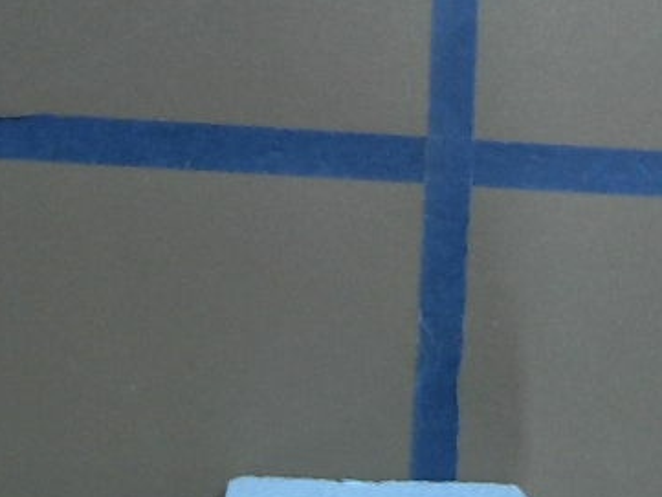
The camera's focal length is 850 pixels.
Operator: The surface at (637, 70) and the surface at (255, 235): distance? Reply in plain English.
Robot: The segment joining the surface at (637, 70) and the surface at (255, 235) has a length of 9.0 cm.
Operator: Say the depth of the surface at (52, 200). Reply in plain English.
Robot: The estimated depth of the surface at (52, 200) from the camera is 17.7 cm.
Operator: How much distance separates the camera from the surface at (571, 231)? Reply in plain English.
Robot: The surface at (571, 231) sits 18.3 cm from the camera.
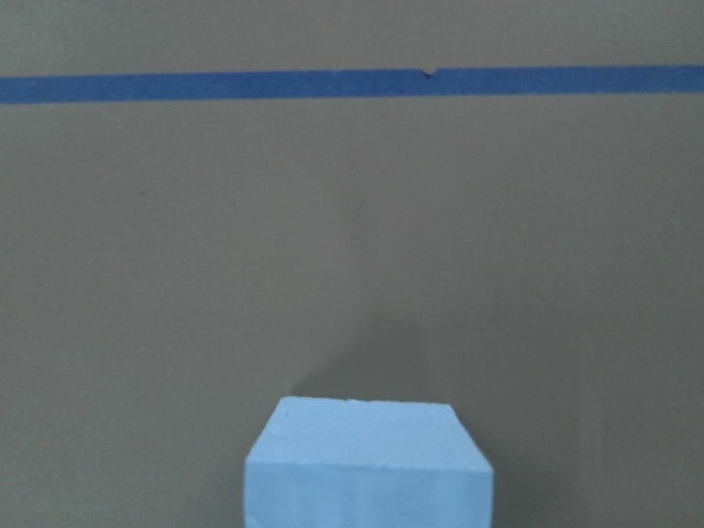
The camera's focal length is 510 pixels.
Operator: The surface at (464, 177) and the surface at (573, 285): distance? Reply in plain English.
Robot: The segment joining the surface at (464, 177) and the surface at (573, 285) has a length of 5.6 cm.
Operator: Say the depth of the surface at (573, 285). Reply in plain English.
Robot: The estimated depth of the surface at (573, 285) from the camera is 18.6 cm.
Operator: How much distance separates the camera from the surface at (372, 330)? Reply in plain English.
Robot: The surface at (372, 330) sits 18.8 cm from the camera.
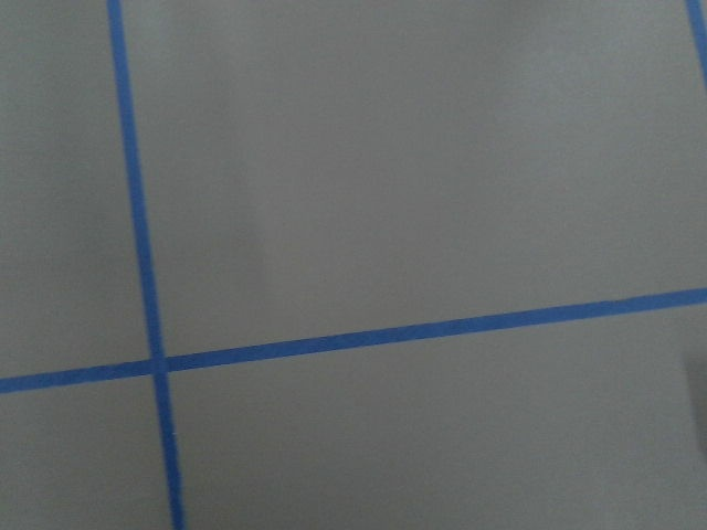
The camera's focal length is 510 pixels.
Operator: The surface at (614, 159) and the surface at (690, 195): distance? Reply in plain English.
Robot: The segment joining the surface at (614, 159) and the surface at (690, 195) has a length of 5.6 cm.
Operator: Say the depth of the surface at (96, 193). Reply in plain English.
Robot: The estimated depth of the surface at (96, 193) from the camera is 35.3 cm.
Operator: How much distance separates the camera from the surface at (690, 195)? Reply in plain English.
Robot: The surface at (690, 195) sits 34.1 cm from the camera.
